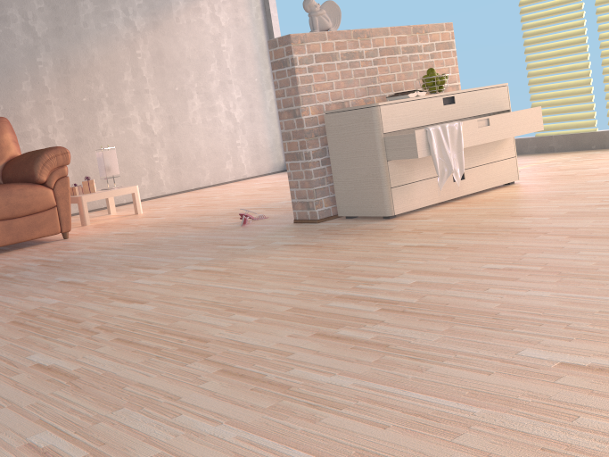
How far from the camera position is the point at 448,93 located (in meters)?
4.47

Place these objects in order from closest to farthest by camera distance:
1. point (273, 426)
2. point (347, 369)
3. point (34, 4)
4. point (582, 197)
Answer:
point (273, 426), point (347, 369), point (582, 197), point (34, 4)

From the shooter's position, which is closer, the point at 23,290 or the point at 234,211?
the point at 23,290

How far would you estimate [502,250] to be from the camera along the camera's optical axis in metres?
3.02

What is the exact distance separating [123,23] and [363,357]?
642cm

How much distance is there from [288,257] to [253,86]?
5491 millimetres

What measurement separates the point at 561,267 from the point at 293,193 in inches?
84.7

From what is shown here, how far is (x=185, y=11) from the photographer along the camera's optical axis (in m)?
8.12

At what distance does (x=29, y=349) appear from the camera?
252cm

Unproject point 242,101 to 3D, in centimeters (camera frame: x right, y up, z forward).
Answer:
(-68, 139, 860)

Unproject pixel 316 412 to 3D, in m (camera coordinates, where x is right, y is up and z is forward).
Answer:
(0.02, -0.38, 1.66)

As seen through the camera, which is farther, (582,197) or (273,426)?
(582,197)

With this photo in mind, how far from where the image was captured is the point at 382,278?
2.84 m

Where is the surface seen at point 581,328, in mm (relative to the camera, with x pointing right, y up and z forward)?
(672, -240, 1980)

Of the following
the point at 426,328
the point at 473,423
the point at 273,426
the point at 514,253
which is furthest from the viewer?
the point at 514,253

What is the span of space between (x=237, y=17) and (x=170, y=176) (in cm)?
196

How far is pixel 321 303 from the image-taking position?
260 centimetres

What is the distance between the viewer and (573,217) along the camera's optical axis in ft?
11.4

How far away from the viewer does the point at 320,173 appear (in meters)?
4.46

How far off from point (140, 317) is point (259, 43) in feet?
21.1

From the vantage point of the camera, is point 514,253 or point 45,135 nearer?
point 514,253

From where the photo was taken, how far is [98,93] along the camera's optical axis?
7.48 metres

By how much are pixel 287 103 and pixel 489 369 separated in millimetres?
2879
